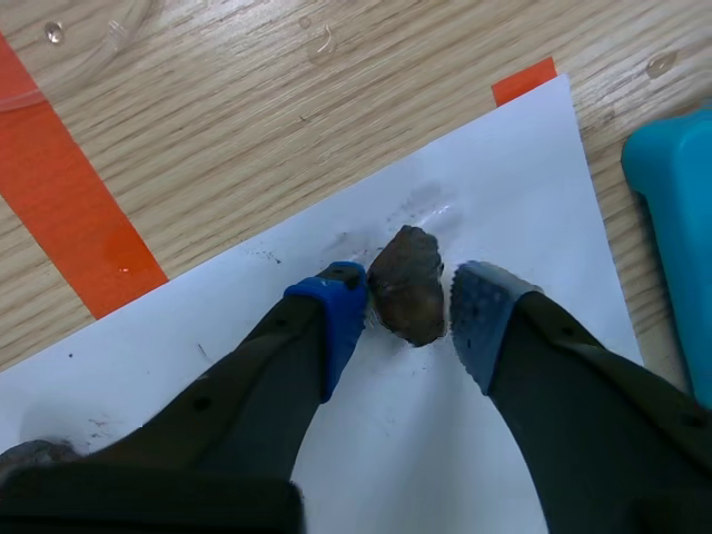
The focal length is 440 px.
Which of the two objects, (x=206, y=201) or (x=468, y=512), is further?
(x=468, y=512)

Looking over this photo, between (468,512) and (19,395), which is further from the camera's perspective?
(468,512)

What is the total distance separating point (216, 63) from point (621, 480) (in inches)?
4.56

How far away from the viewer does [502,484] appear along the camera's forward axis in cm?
14.5

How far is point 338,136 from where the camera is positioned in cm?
10.8

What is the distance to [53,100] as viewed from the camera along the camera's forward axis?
0.093 metres

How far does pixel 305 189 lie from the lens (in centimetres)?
11.0

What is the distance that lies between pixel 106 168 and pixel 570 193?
121 millimetres

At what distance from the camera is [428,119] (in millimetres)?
112

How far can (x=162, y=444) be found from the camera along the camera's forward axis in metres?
0.066

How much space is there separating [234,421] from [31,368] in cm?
6.7

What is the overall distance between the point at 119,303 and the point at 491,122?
4.12 inches

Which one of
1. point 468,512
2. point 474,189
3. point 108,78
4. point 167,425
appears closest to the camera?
point 167,425

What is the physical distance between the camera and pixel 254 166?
0.346 feet

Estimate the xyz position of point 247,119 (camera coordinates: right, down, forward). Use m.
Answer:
(-0.027, -0.037, 0.103)

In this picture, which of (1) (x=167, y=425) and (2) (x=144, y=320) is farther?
(2) (x=144, y=320)

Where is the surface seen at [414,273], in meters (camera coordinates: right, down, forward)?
(0.015, -0.001, 0.120)

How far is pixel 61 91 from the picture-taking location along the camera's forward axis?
9.3cm

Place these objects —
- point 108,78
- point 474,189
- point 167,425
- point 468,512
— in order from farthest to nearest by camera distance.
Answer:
point 468,512, point 474,189, point 108,78, point 167,425

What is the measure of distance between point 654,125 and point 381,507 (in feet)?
0.461

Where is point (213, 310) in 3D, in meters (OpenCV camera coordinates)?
(-0.037, 0.009, 0.111)

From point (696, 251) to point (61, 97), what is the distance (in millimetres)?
162

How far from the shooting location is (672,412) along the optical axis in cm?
6.9
